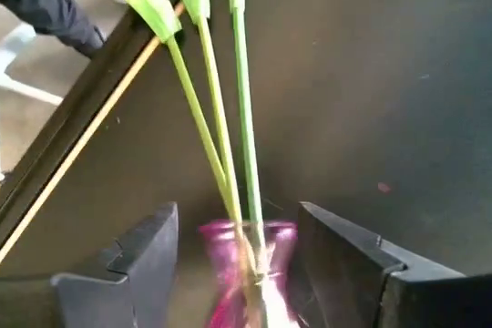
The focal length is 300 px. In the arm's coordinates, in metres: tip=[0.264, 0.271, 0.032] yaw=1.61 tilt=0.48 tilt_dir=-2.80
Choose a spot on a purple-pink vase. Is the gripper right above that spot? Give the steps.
Purple-pink vase: pixel (224, 251)
Spot straight below the gripper: (248, 209)
Offset right in the picture ~ -0.012 m
Offset up in the picture ~ -0.019 m
Picture right, in the arm's axes = (cos(yaw), sin(yaw)) = (cos(1.61), sin(1.61)) = (-0.039, 0.999)
Picture up, in the arm's axes = (-sin(yaw), cos(yaw)) = (-0.999, -0.039)
Move = offset right * picture right + offset up * picture up = -0.012 * (-0.039, 0.999) + (-0.019) * (-0.999, -0.039) = (0.019, -0.011) m
Target = tip + move = (0.264, 0.271) + (0.019, -0.011) = (0.283, 0.260) m
Length of the move = sqrt(0.019**2 + (-0.011)**2) = 0.022 m
Lined up (within 0.02 m)? 0.022 >= 0.02, so no
